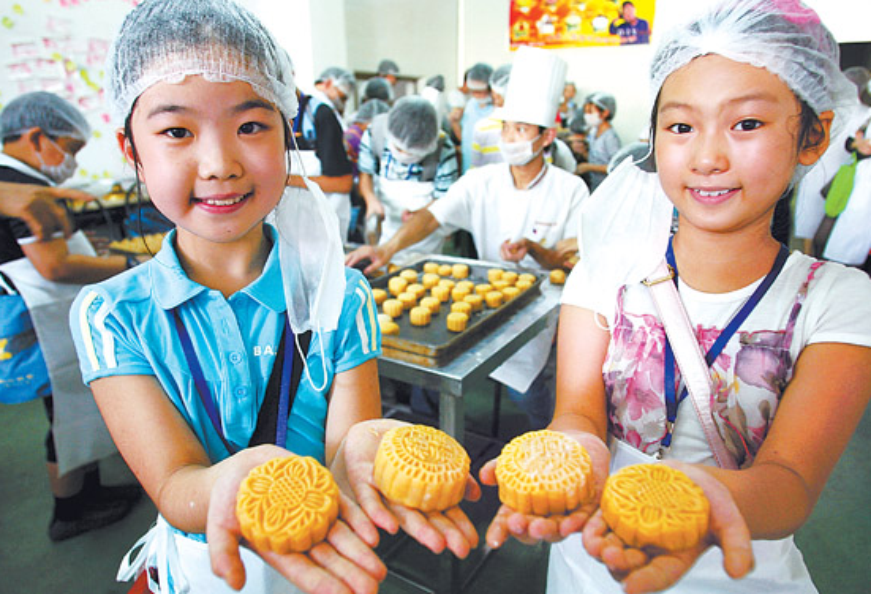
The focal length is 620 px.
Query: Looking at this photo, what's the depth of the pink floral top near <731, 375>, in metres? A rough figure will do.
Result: 0.61 m from the camera.
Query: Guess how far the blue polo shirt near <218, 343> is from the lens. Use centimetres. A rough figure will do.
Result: Looks like 60 cm.
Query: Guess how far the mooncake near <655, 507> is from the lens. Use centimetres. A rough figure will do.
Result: 47 cm from the camera.
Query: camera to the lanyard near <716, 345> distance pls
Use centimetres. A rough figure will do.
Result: Estimated at 62 cm.
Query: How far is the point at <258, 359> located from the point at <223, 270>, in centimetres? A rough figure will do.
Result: Around 10 cm, point to point.
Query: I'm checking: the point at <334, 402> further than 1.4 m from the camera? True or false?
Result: False.
